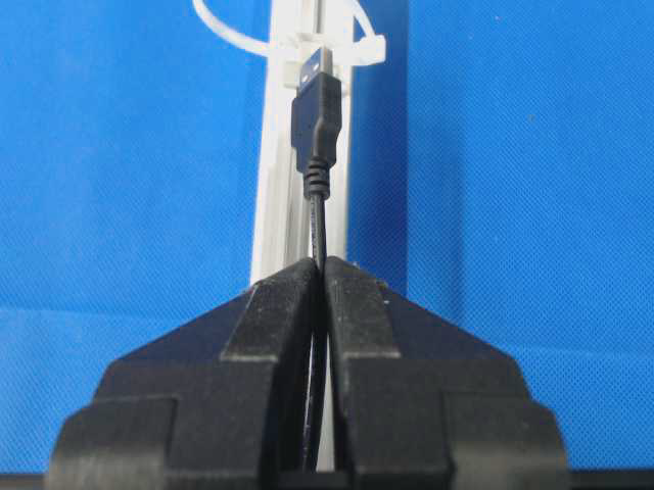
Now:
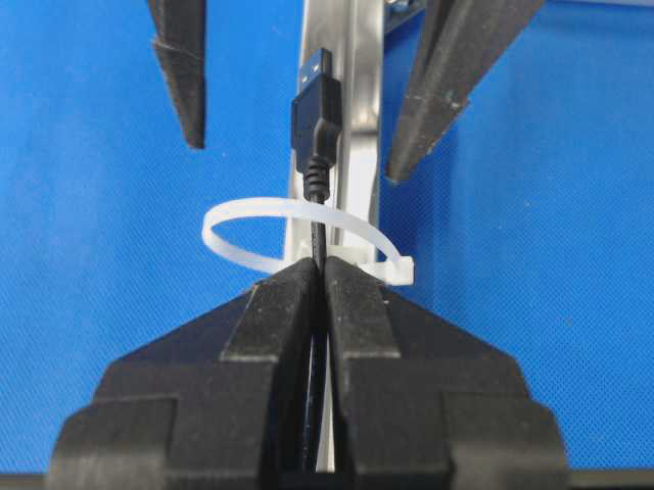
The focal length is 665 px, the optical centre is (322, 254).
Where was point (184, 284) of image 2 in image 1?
[181, 89]
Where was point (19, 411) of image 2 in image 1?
[37, 196]
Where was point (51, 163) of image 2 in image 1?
out of view
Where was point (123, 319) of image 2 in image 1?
[126, 119]
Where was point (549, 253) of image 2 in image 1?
[515, 60]
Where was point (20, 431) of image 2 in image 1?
[39, 211]
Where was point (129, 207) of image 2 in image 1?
[128, 24]
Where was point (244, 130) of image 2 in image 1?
out of view
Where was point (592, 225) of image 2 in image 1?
[556, 36]
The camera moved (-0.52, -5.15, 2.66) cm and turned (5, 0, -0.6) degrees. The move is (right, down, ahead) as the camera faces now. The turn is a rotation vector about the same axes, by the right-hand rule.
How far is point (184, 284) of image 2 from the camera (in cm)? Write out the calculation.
Match in image 1: (181, 89)
Lens distortion: small
With the camera's turn undone = (181, 89) rotated by (-5, 0, 0.6) degrees = (185, 148)
Disparity in y = 148 - 284 = -136 px
Pixels from centre = 148 - 254 = -106 px
Depth = (focal length * move down - pixels from centre * move ahead) / disparity = (665 * (-5.15) - (-106) * 2.66) / (-136) = (-3424.75 - (-281.96)) / (-136) = -3142.79 / (-136) = 23.1 cm
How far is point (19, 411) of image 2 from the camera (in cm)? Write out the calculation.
Match in image 1: (37, 196)
Lens distortion: small
With the camera's turn undone = (37, 196) rotated by (-5, 0, 0.6) degrees = (38, 251)
Disparity in y = 251 - 411 = -160 px
Pixels from centre = 251 - 254 = -3 px
Depth = (focal length * move down - pixels from centre * move ahead) / disparity = (665 * (-5.15) - (-3) * 2.66) / (-160) = (-3424.75 - (-7.98)) / (-160) = -3416.77 / (-160) = 21.4 cm
